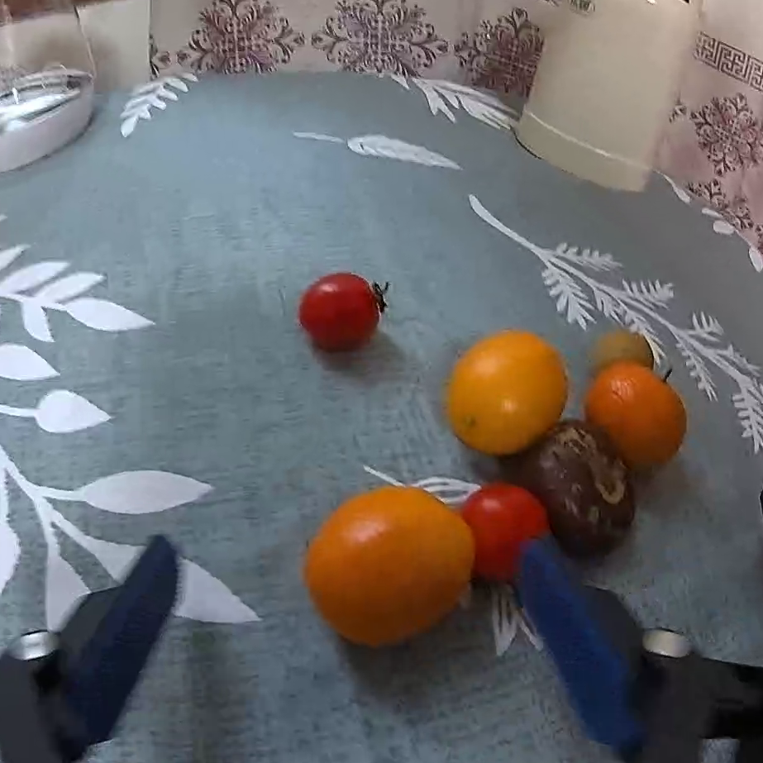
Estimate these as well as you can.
1. Would a line sliding down from the top of the photo reach the large orange at (389, 565) before the lone tomato at (341, 311)?
(1) yes (2) no
2
2. When a scanner sweeps this picture from top to bottom, does it reach the lone tomato at (341, 311) later than the dark brown fruit at (579, 487)?
(1) yes (2) no
2
3. Dragging both straight at the camera, does the cream thermos reach it before the dark brown fruit at (579, 487)?
(1) yes (2) no
2
4. If this image were projected onto a thin screen and watched from behind the screen, would the lone tomato at (341, 311) appear to the right or left of the dark brown fruit at (579, 487)?
(1) right (2) left
1
5. If the column index for the cream thermos were accidentally copied from the large orange at (389, 565), would it be too large or too small, with columns numbered left to right?
(1) too small (2) too large
1
6. Would denying that the large orange at (389, 565) is to the right of the mandarin at (635, 404) be a mistake?
(1) yes (2) no
2
